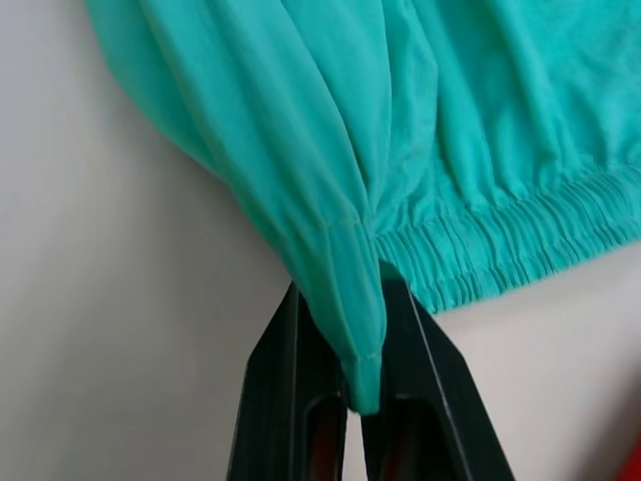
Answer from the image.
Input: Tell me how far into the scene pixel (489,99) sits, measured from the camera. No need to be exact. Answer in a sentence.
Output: It's about 11 cm away.
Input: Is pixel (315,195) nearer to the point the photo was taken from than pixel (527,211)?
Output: Yes.
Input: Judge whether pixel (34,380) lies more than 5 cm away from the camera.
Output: Yes.
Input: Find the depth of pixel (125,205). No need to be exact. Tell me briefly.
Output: Depth: 11 cm.
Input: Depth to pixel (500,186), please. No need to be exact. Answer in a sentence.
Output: It's about 11 cm away.
